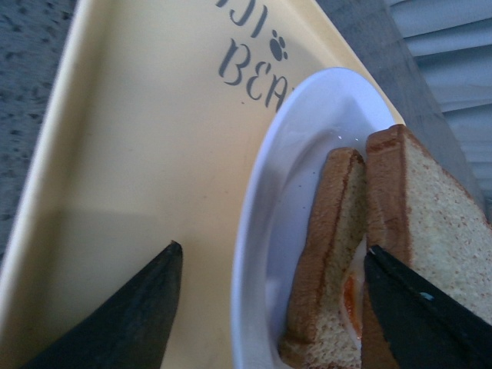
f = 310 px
Which gripper-frame move puts the fingers right at the plate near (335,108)?
(A) left 36 millimetres, then down 28 millimetres, then forward 75 millimetres
(B) right 36 millimetres, then up 28 millimetres, then forward 75 millimetres
(C) left 36 millimetres, then up 28 millimetres, then forward 75 millimetres
(D) right 36 millimetres, then down 28 millimetres, then forward 75 millimetres
(B) right 36 millimetres, then up 28 millimetres, then forward 75 millimetres
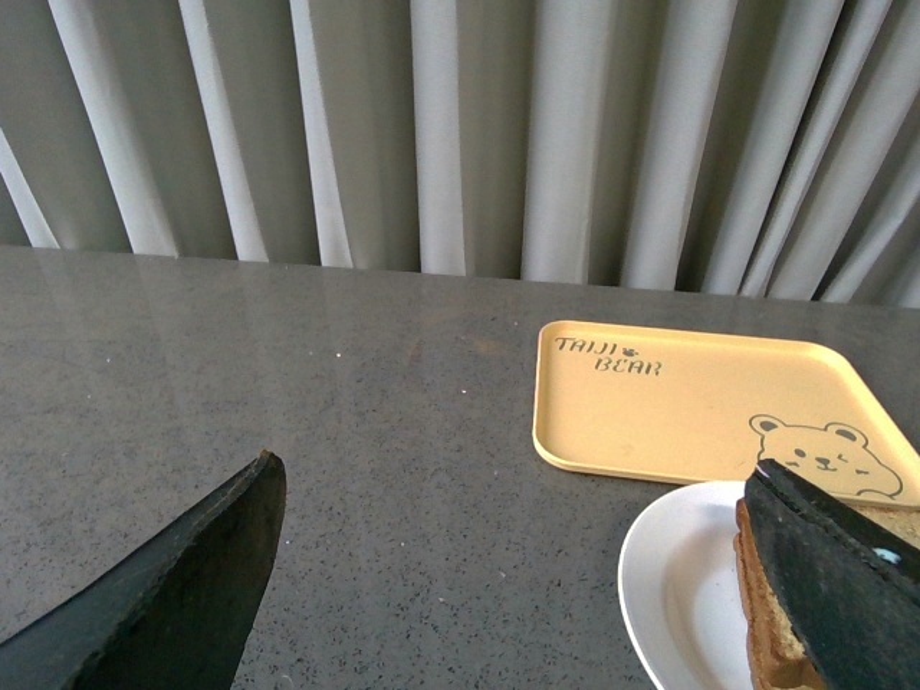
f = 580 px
Which gripper-frame move puts the fingers right at the plate near (679,581)?
(A) right 126 millimetres, then up 228 millimetres, then forward 155 millimetres
(B) left 126 millimetres, then up 228 millimetres, then forward 155 millimetres
(C) left 126 millimetres, then down 228 millimetres, then forward 155 millimetres
(D) right 126 millimetres, then down 228 millimetres, then forward 155 millimetres
(D) right 126 millimetres, then down 228 millimetres, then forward 155 millimetres
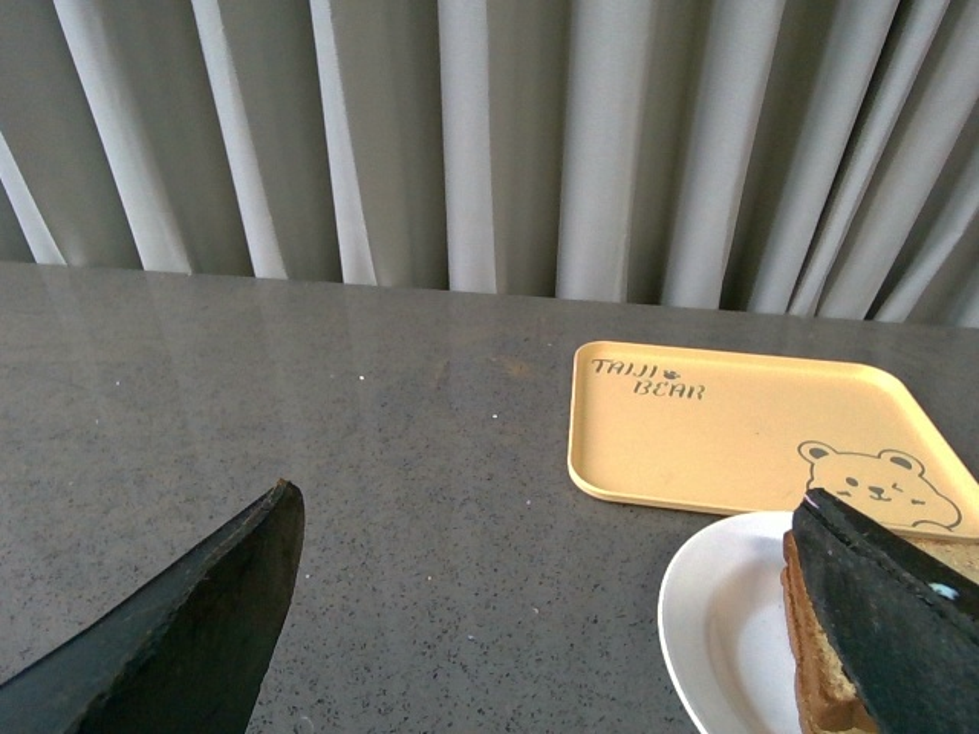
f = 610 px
Which gripper-frame move puts the fingers right at the plate near (722,610)?
(A) right 128 millimetres, then down 227 millimetres, then forward 160 millimetres
(B) right 128 millimetres, then up 227 millimetres, then forward 160 millimetres
(C) left 128 millimetres, then up 227 millimetres, then forward 160 millimetres
(D) left 128 millimetres, then down 227 millimetres, then forward 160 millimetres
(A) right 128 millimetres, then down 227 millimetres, then forward 160 millimetres
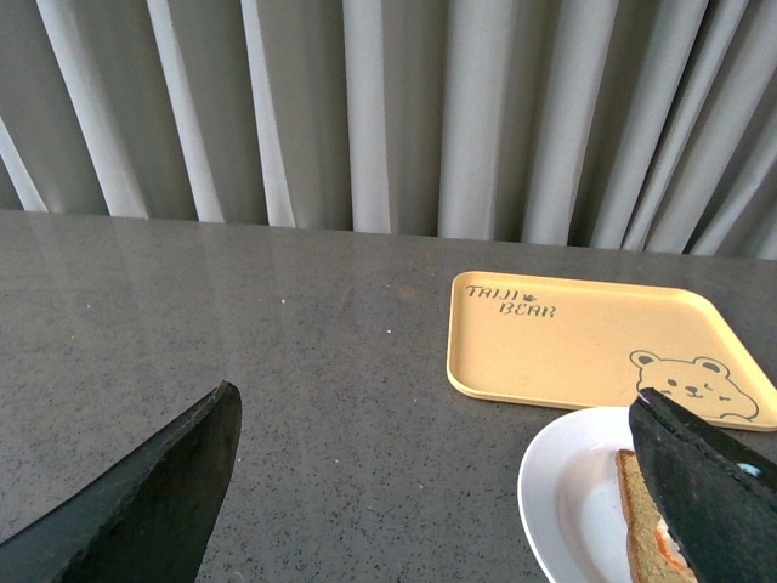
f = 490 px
Which gripper-frame move puts the fingers right at the plate near (573,521)?
(A) right 121 millimetres, then down 234 millimetres, then forward 135 millimetres
(B) left 121 millimetres, then up 234 millimetres, then forward 135 millimetres
(C) left 121 millimetres, then down 234 millimetres, then forward 135 millimetres
(D) right 121 millimetres, then up 234 millimetres, then forward 135 millimetres
(A) right 121 millimetres, then down 234 millimetres, then forward 135 millimetres
